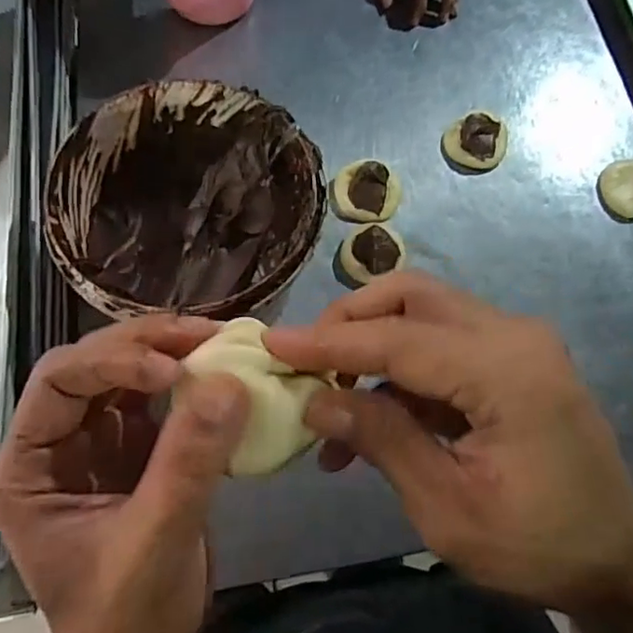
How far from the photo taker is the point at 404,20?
71.9 cm

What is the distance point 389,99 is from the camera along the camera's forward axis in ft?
2.286

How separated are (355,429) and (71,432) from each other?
0.093 meters

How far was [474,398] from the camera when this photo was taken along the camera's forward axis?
166 millimetres

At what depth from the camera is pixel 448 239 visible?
0.649 meters

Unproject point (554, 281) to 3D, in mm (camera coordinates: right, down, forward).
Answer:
(262, -40, 618)

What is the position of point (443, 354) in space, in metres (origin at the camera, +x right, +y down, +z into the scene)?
(0.038, 0.011, 0.168)

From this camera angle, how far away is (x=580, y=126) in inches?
27.17

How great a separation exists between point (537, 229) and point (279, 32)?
16.31 inches

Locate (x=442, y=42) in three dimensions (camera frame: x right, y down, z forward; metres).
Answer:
(0.166, -0.361, 0.718)

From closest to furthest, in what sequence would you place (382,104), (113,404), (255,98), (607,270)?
(113,404) < (255,98) < (607,270) < (382,104)

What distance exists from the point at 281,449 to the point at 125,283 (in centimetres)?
37.9

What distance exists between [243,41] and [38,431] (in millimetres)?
658

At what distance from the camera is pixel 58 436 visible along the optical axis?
186 millimetres

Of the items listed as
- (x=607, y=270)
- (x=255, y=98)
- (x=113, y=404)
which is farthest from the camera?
(x=607, y=270)

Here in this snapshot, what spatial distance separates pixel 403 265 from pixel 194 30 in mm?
430

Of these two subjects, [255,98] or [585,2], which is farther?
[585,2]

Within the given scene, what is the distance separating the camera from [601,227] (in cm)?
65.0

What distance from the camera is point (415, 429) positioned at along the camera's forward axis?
0.623 ft

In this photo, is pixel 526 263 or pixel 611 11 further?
pixel 611 11

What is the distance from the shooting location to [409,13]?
716 millimetres

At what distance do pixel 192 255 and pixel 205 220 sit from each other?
0.035m
